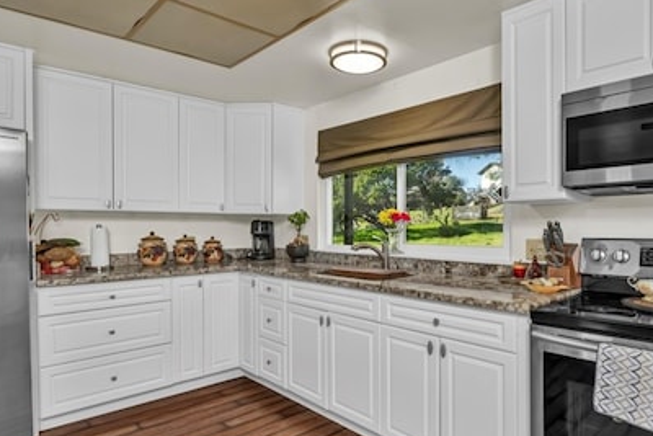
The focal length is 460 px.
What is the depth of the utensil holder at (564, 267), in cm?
221.7
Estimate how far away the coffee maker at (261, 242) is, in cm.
415.6
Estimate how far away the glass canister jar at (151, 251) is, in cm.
353.8
